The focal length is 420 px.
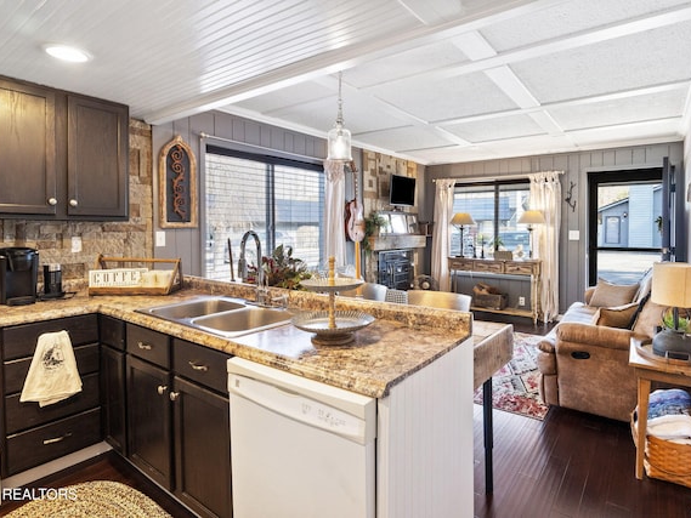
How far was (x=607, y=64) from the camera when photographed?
2.83 metres

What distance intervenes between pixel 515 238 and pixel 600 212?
3.90ft

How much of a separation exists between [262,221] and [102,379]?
2207 mm

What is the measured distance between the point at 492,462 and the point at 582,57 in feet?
8.45

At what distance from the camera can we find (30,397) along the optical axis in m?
2.15

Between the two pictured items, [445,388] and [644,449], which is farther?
[644,449]

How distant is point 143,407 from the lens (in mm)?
2140

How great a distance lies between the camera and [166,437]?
198cm

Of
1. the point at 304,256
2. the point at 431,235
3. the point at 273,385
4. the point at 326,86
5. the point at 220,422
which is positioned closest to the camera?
the point at 273,385

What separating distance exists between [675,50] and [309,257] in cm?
363

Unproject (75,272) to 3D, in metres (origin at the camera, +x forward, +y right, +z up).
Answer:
(3.03, -1.91, -0.09)

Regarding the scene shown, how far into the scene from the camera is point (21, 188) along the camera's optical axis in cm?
254

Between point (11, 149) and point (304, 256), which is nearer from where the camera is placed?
point (11, 149)

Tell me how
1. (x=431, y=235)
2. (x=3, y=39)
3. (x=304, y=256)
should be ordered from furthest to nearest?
1. (x=431, y=235)
2. (x=304, y=256)
3. (x=3, y=39)

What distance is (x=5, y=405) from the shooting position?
211cm

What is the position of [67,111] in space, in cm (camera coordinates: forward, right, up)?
(271, -176, 94)

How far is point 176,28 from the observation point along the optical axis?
77.5 inches

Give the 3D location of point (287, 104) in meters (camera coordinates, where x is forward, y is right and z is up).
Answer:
(3.74, -0.51, 1.37)

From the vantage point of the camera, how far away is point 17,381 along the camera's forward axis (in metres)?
2.15

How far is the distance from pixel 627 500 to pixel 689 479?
0.39 meters

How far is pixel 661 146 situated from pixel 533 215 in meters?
1.68

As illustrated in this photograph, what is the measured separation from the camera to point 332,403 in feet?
4.06

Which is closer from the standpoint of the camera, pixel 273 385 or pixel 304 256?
pixel 273 385
